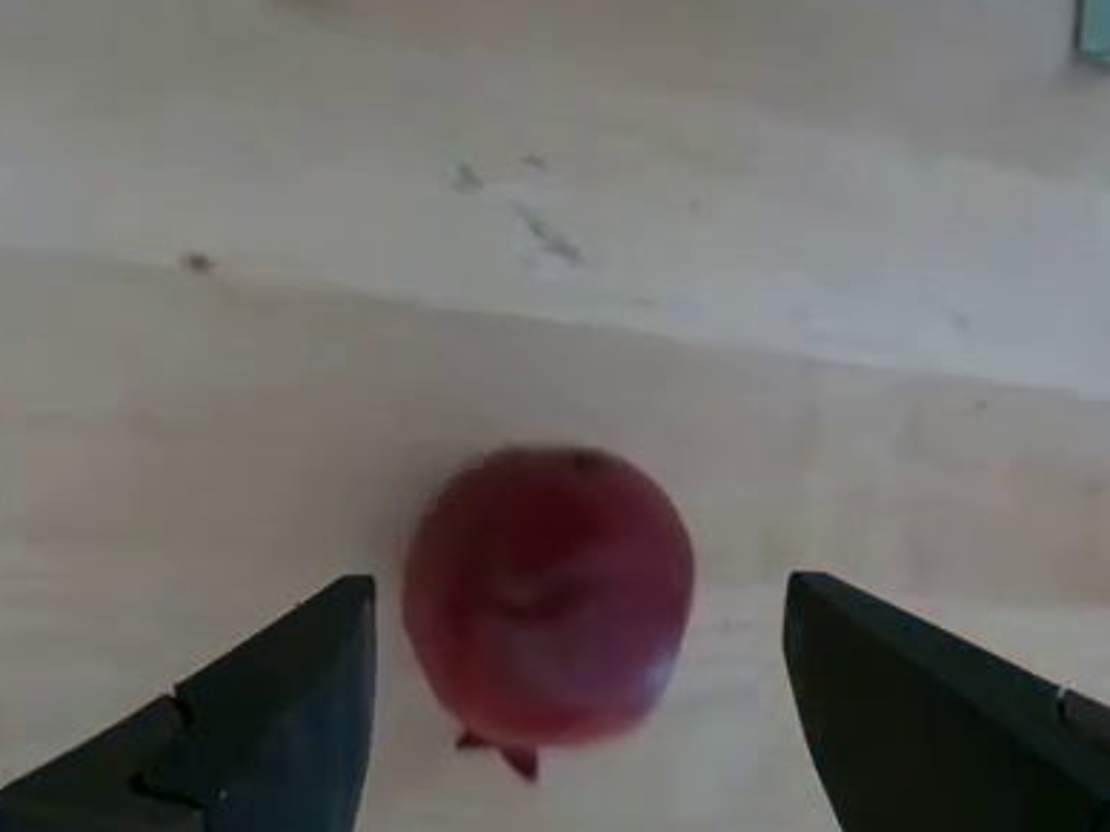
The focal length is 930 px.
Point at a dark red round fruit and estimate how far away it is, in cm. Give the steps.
Pixel: (550, 593)
Endpoints: (486, 459), (618, 732)
Apparent size = sqrt((618 - 486)^2 + (732 - 459)^2) = 303 px
True size ≈ 4.6 cm
Distance from the camera = focal length * true size / apparent size = 930 * 4.6 / 303 = 14.1 cm
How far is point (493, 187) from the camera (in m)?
0.172
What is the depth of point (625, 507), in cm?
13.8
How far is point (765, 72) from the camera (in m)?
0.186
